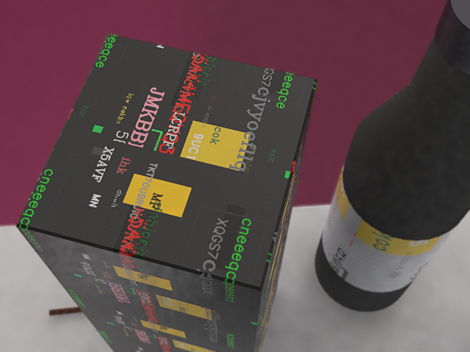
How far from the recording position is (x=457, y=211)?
0.256 metres

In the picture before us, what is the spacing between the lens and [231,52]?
153.2cm

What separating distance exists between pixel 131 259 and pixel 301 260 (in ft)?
0.773

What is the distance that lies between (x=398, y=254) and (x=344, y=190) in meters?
0.040

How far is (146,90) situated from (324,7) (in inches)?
58.60

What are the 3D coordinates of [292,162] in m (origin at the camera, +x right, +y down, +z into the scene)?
(0.017, -0.004, 0.182)

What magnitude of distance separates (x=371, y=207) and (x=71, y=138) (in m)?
0.138

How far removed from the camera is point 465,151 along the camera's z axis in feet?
0.762

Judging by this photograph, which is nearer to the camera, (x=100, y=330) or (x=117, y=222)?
(x=117, y=222)

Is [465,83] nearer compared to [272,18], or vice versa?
[465,83]

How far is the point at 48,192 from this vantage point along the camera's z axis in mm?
177

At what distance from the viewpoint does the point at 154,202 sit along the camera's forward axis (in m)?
0.176

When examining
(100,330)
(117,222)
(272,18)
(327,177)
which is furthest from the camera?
(272,18)

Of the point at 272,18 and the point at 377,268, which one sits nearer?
the point at 377,268

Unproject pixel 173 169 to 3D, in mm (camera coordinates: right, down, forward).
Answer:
(-18, -2, 181)

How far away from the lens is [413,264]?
30.6 cm

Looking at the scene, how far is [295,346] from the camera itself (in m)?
0.368

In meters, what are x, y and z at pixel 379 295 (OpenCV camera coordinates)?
(0.081, 0.068, 0.348)

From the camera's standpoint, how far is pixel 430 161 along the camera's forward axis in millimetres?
236

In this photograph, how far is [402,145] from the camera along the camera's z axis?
239 mm

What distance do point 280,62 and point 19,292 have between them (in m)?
1.212

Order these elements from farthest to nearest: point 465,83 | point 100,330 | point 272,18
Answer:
point 272,18, point 100,330, point 465,83

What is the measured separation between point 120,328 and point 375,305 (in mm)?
170
